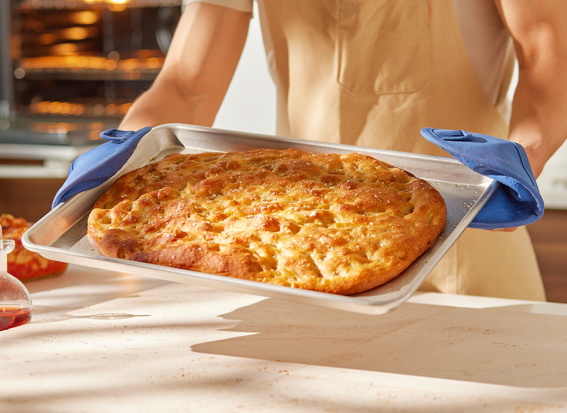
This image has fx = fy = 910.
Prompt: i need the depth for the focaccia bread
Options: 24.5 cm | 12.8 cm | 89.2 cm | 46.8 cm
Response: 89.2 cm

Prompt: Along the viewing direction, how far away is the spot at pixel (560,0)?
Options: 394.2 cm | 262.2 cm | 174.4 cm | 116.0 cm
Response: 116.0 cm

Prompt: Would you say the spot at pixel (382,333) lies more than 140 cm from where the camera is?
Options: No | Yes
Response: No

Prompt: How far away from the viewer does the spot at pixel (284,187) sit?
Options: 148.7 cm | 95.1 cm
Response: 95.1 cm

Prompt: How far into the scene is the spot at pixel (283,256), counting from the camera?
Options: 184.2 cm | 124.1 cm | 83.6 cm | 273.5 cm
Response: 83.6 cm

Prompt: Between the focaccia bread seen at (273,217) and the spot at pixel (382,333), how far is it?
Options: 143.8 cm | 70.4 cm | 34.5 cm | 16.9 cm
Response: 16.9 cm

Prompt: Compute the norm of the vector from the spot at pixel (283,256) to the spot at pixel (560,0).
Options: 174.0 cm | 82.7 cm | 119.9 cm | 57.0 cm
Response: 57.0 cm

